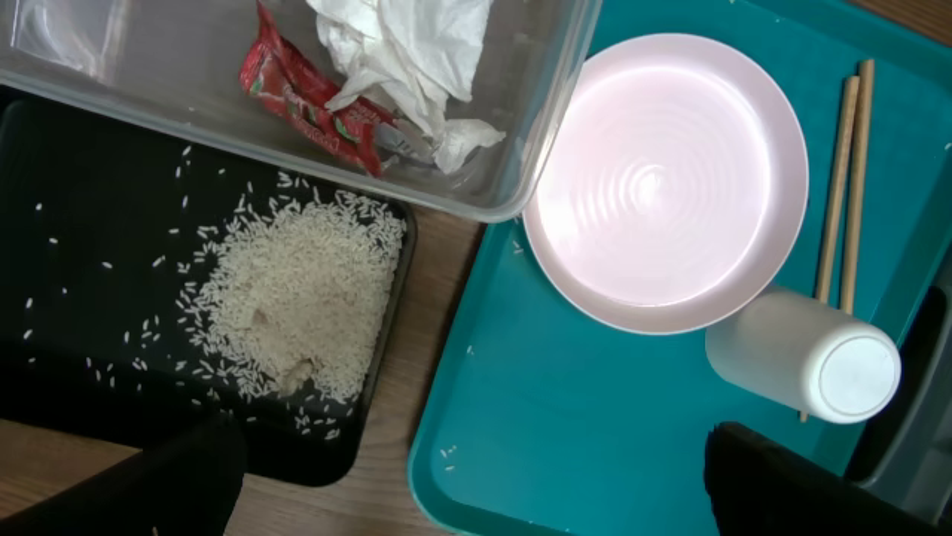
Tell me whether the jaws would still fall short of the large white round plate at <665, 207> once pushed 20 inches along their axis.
No
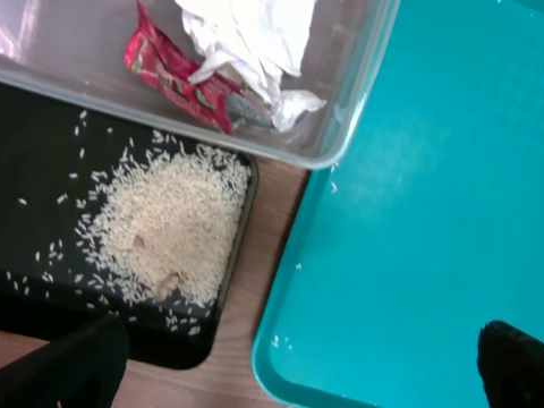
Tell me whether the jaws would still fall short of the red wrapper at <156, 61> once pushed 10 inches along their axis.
No
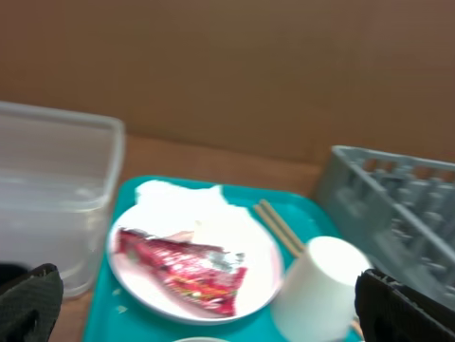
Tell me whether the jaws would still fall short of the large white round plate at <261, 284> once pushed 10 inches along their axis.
No
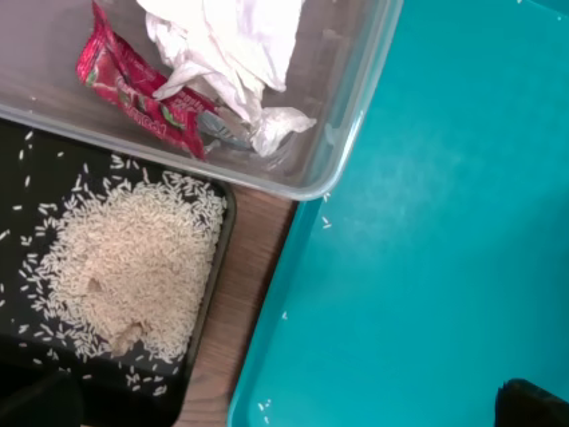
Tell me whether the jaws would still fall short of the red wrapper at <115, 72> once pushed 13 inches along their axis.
No
